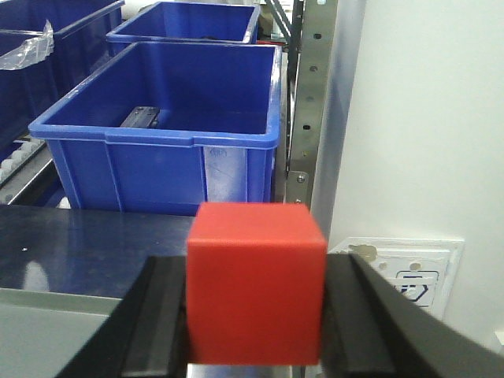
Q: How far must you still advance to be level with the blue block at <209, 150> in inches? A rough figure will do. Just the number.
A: 17
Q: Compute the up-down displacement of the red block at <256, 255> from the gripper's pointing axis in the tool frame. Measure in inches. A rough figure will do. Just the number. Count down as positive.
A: -1
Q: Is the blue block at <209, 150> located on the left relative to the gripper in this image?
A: yes
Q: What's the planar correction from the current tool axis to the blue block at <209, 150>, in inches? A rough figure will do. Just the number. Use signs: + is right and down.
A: -2, 4
